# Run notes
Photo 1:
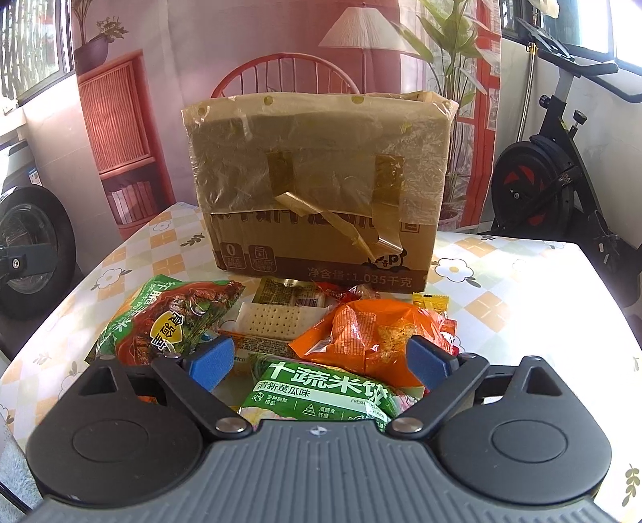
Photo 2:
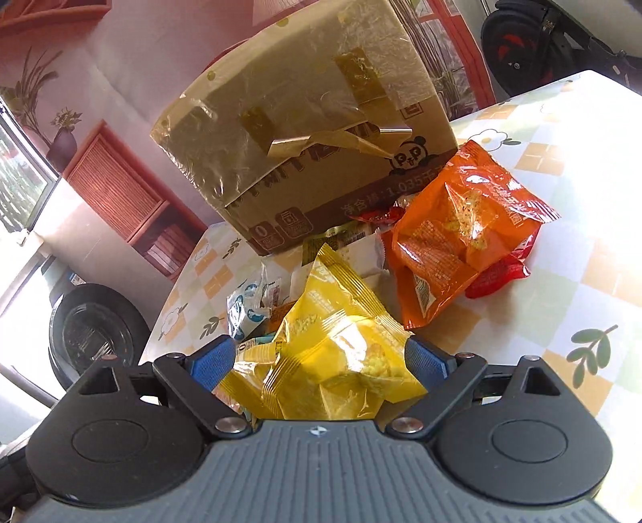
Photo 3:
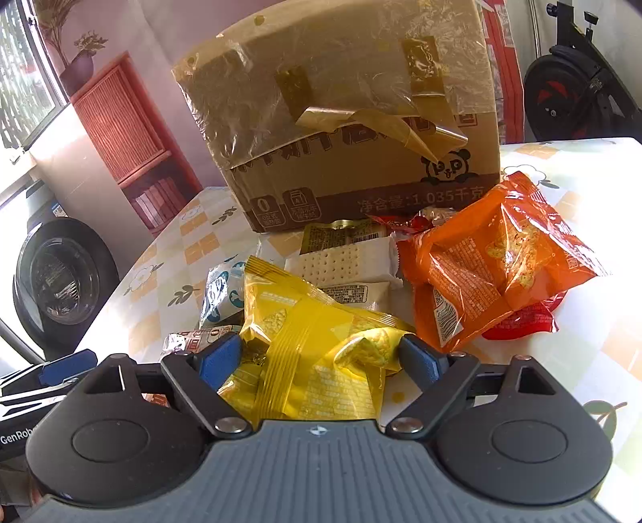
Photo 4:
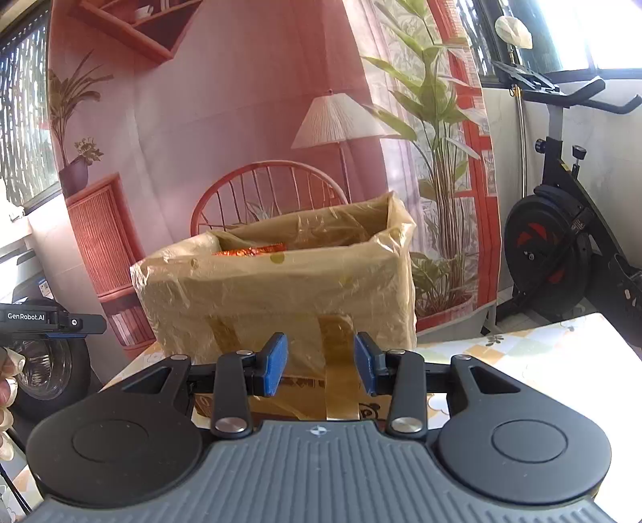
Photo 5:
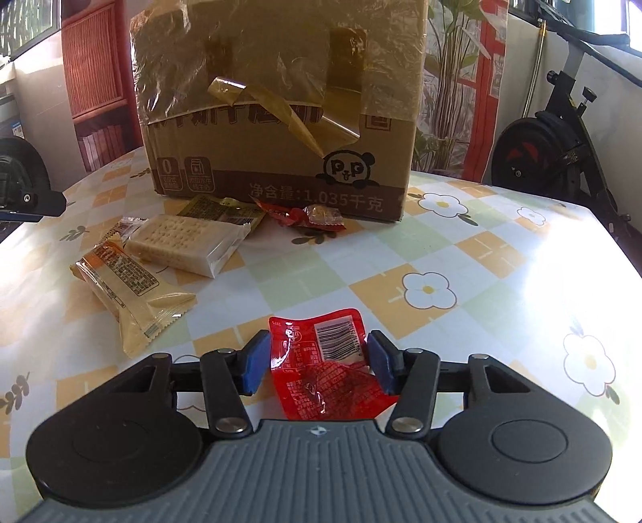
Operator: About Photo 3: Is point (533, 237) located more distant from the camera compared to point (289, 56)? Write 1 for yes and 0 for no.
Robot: 0
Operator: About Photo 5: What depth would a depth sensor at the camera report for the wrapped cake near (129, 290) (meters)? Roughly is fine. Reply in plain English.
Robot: It's roughly 0.16 m from the lens.
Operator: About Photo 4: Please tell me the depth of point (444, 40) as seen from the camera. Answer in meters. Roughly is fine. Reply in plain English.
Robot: I'd say 0.63 m.
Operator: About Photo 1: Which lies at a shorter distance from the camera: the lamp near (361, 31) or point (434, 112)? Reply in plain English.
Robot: Should be point (434, 112).
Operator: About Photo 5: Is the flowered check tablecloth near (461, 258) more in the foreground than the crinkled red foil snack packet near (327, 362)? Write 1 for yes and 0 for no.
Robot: 0
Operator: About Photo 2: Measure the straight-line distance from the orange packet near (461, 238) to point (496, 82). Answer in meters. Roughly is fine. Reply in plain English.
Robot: I get 1.30 m.
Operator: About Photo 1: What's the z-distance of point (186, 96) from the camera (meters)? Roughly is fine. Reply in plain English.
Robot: Roughly 0.59 m from the viewpoint.
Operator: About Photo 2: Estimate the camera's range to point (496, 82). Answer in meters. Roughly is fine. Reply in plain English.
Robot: I'd say 0.96 m.
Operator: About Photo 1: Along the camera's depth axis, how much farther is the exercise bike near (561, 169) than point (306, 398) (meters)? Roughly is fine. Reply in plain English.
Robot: 0.60 m behind.
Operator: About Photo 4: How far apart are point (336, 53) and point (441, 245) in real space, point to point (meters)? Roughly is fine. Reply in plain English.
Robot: Estimated: 0.60 m.
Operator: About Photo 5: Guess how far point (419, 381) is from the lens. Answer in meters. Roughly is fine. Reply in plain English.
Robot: Looks like 0.07 m.
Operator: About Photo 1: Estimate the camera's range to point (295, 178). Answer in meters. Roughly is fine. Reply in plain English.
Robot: Approximately 0.30 m.
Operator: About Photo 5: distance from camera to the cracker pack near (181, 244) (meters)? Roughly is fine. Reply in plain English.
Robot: The cracker pack near (181, 244) sits about 0.22 m away.
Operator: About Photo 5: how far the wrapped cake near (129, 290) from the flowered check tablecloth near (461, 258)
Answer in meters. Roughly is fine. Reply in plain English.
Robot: I get 0.25 m.
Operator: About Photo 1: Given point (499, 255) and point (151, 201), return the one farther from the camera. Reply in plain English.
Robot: I think point (151, 201).
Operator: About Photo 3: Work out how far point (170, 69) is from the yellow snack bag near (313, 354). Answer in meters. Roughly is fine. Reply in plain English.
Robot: approx 0.71 m
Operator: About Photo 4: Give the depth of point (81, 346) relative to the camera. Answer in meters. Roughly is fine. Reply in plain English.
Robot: Close to 0.91 m.
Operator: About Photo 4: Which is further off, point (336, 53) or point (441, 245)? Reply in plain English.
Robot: Point (441, 245) is deeper.
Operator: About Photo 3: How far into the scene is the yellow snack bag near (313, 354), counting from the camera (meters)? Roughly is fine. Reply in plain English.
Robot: About 0.12 m.
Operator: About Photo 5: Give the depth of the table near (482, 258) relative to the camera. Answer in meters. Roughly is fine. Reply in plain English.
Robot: Depth: 0.23 m.
